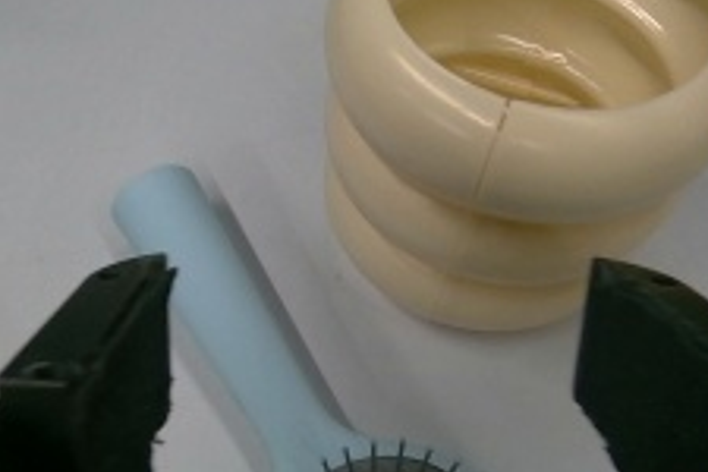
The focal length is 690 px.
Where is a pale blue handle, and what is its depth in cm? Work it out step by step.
Location: (168, 218)
Edges: (142, 178), (322, 455)
Span in the image = √((322 - 142)² + (455 - 178)²) = 330 px
Actual span ≈ 10.4 cm
Distance = focal length · actual span / span in the image = 690 · 10.4 / 330 = 21.7 cm
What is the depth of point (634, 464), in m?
0.084
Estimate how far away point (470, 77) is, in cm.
23.0
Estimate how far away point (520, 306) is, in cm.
20.1
